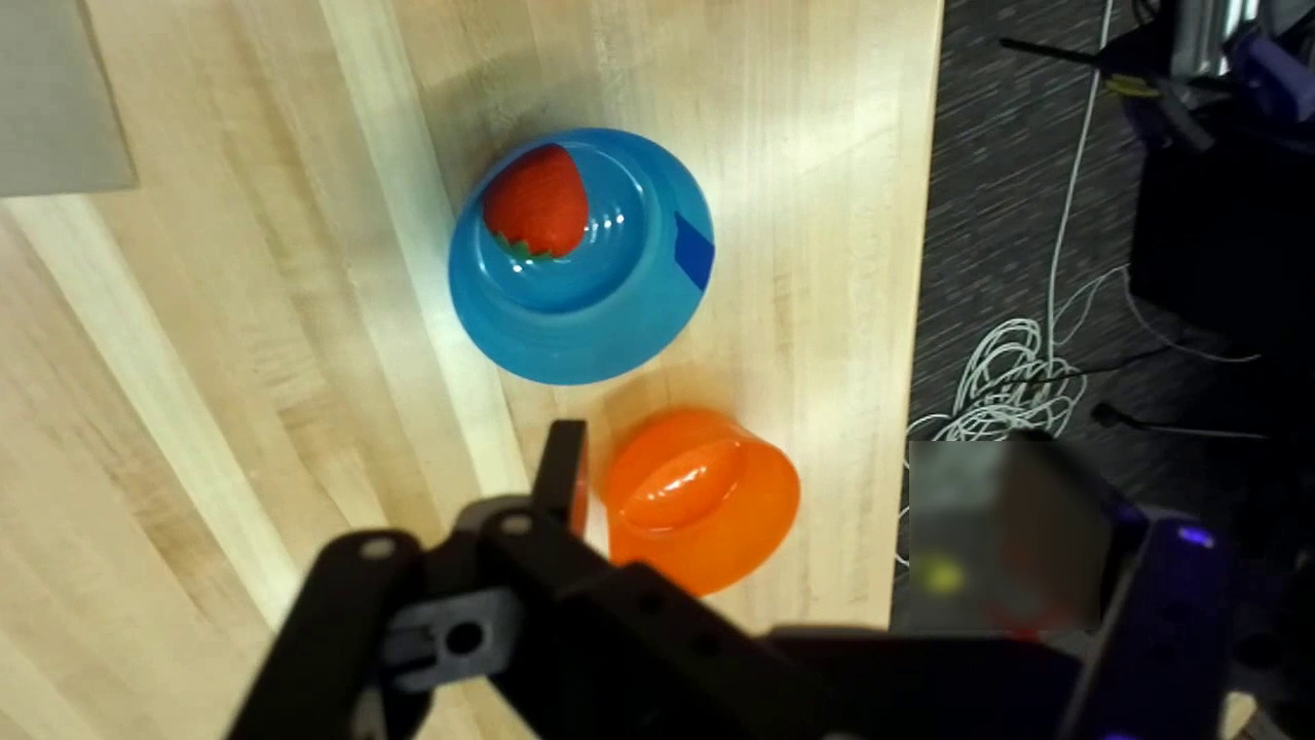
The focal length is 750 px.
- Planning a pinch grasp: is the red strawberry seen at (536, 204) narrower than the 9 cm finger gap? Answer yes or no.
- Yes
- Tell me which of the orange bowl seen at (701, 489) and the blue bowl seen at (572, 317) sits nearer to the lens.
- The blue bowl, by the look of it.
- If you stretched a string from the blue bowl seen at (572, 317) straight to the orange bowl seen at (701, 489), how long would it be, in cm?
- 15.8 cm
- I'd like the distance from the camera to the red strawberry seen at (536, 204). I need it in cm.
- I'd estimate 31.2 cm.
